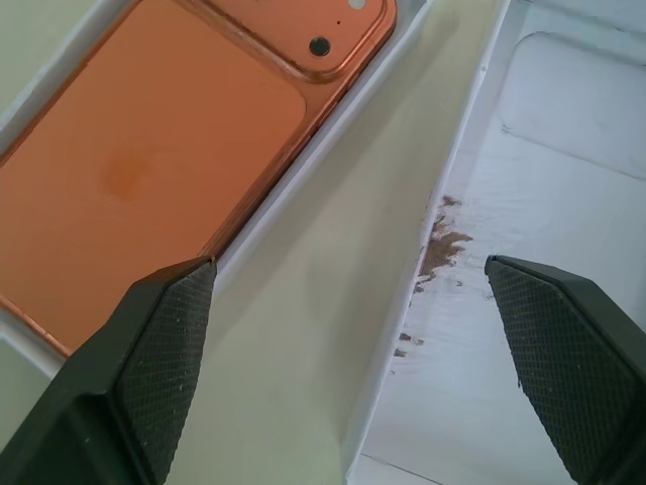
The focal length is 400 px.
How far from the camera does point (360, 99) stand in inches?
5.70

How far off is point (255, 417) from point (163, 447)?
0.080m

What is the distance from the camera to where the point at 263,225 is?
0.139 m

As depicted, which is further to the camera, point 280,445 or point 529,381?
point 280,445

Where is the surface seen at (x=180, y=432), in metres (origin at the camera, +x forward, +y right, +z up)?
(0.077, -0.027, -0.037)

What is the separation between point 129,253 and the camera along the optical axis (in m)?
0.125

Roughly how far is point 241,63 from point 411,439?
0.142 m

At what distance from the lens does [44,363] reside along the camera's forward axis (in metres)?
0.121

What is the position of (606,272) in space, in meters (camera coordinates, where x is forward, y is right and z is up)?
(0.145, 0.106, -0.011)

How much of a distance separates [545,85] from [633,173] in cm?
4.7

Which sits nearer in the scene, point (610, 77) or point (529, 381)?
point (529, 381)

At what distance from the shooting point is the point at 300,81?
131mm

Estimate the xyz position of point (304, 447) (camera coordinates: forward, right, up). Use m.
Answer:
(0.141, -0.005, -0.073)

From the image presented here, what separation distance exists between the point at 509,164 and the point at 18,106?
0.583ft

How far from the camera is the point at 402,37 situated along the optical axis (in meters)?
0.147

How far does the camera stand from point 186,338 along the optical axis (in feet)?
0.267

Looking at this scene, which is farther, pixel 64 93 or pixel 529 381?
pixel 64 93

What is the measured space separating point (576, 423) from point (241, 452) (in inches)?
4.38

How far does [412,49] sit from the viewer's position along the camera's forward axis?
0.517 ft

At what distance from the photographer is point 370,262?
14.9 centimetres

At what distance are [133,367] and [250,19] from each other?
119mm
